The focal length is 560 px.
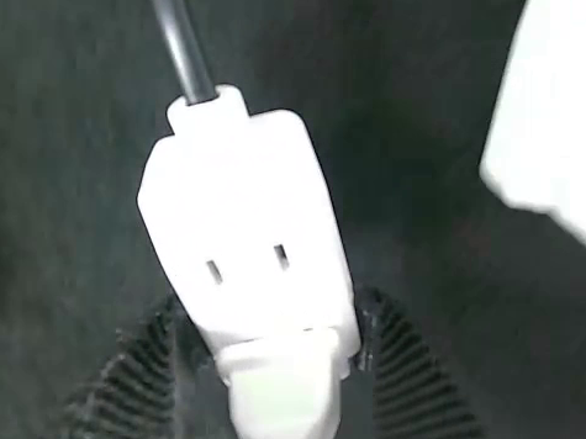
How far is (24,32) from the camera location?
12.3cm

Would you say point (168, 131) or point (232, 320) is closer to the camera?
point (232, 320)

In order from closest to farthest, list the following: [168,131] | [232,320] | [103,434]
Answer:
[103,434], [232,320], [168,131]

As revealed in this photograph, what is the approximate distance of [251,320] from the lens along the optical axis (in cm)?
10.8

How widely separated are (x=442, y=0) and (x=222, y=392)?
0.114 metres

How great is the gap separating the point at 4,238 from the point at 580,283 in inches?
5.68

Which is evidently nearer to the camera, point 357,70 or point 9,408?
point 357,70

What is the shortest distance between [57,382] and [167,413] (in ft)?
0.264

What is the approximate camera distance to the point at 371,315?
0.378ft

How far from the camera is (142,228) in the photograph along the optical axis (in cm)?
13.9

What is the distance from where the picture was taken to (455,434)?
87 millimetres

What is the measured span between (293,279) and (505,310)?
0.220ft

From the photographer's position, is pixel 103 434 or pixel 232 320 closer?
pixel 103 434

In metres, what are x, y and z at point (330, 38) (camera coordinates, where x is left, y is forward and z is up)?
(-0.008, 0.120, 0.039)

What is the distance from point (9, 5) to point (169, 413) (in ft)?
0.301

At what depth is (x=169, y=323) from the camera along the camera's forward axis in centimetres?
11.0

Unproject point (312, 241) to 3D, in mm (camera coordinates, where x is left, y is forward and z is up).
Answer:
(-4, 101, -4)

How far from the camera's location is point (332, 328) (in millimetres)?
110

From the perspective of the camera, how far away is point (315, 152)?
5.12 inches

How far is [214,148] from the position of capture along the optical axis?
0.094 m

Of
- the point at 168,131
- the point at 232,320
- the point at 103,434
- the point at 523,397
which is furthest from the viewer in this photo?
the point at 523,397

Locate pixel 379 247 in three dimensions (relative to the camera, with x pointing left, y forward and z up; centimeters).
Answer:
(-2.1, 13.8, -0.7)

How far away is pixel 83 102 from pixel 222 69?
0.032 meters
